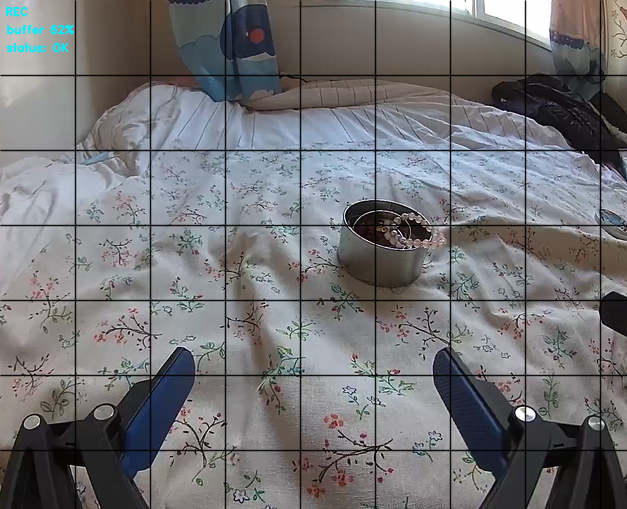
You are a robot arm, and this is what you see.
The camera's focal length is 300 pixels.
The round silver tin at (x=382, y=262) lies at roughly 28 cm from the camera.
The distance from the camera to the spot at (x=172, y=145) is 59 cm.
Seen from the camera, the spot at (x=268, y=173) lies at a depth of 51 cm.
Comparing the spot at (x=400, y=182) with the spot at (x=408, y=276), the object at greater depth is the spot at (x=400, y=182).
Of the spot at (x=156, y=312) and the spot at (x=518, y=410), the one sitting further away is the spot at (x=156, y=312).
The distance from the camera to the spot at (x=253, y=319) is 26 cm.
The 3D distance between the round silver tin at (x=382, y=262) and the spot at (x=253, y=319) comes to 13 cm.
